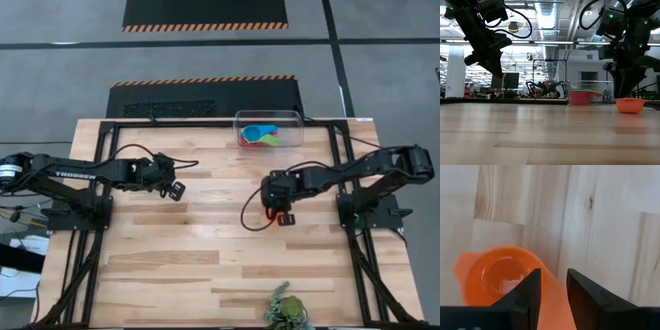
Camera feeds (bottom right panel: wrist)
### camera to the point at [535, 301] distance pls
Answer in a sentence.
It's about 7 centimeters away.

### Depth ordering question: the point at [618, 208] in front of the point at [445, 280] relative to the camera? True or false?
false

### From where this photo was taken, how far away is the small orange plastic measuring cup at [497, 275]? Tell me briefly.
About 13 centimeters.

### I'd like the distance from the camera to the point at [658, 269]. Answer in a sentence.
It's about 16 centimeters away.

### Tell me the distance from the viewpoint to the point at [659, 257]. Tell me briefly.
16 centimeters.

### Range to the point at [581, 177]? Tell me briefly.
Looks like 14 centimeters.

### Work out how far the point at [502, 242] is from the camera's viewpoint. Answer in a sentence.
The camera is 13 centimeters from the point at [502, 242].

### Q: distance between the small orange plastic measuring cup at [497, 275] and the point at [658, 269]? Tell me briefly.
~16 centimeters

